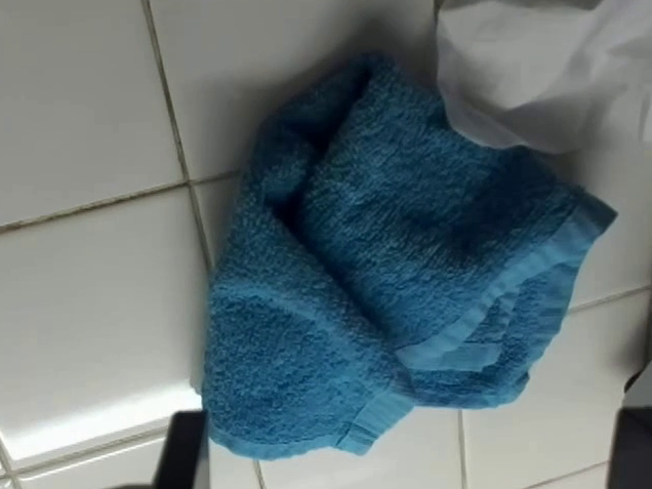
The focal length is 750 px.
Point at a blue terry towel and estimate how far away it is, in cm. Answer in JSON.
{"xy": [410, 242], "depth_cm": 29.1}
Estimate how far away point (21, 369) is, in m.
0.325
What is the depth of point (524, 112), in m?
0.323
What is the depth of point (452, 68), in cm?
30.7
